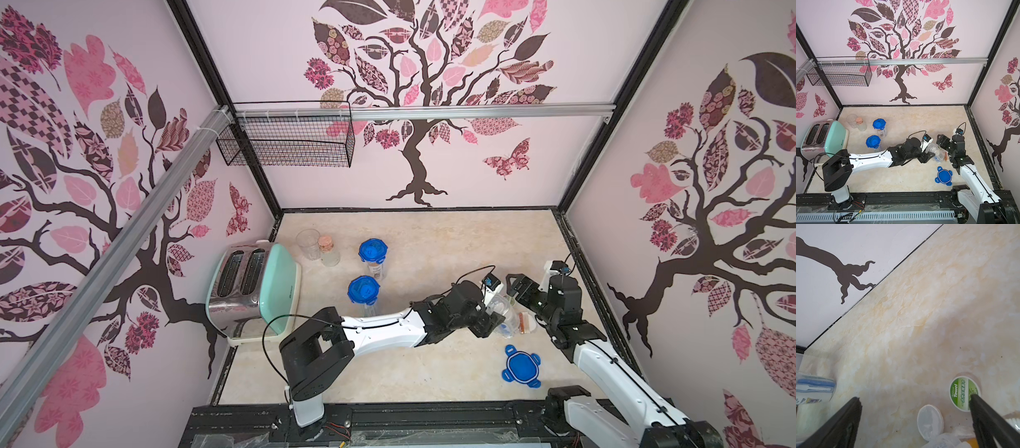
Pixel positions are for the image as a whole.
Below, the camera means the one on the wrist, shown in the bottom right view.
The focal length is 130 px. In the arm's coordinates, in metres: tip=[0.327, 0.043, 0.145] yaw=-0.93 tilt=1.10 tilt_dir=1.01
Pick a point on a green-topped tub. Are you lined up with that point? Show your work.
Green-topped tub: pixel (965, 393)
Going straight down, the gripper lands at: (967, 406)
Error right in the image ≈ 0.000 m
Error up in the image ≈ 0.017 m
Image right, in the arm's axes = (cos(yaw), sin(yaw)) = (cos(-0.93), sin(-0.93)) = (0.598, -0.802)
Image up, in the arm's axes = (-sin(yaw), cos(yaw)) = (0.802, 0.598)
Move = error right × image right + error up × image up = 0.000 × (0.598, -0.802) + 0.017 × (0.802, 0.598) = (0.014, 0.010) m
Target = tip + move = (0.327, 0.043) + (0.014, 0.010) = (0.341, 0.053) m
Distance to move = √(0.014² + 0.010²) = 0.017 m
Lined up (within 0.02 m)? 0.017 < 0.02, so yes
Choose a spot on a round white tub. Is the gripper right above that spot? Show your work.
Round white tub: pixel (930, 422)
Going straight down, the gripper lands at: (967, 406)
Error right in the image ≈ -0.063 m
Error up in the image ≈ -0.021 m
Image right, in the arm's axes = (cos(yaw), sin(yaw)) = (cos(-0.93), sin(-0.93)) = (0.598, -0.802)
Image up, in the arm's axes = (-sin(yaw), cos(yaw)) = (0.802, 0.598)
Move = error right × image right + error up × image up = -0.063 × (0.598, -0.802) + (-0.021) × (0.802, 0.598) = (-0.055, 0.038) m
Target = tip + move = (0.327, 0.043) + (-0.055, 0.038) = (0.272, 0.081) m
Distance to move = √((-0.055)² + 0.038²) = 0.067 m
Lined up (within 0.02 m)? 0.067 ≥ 0.02, so no
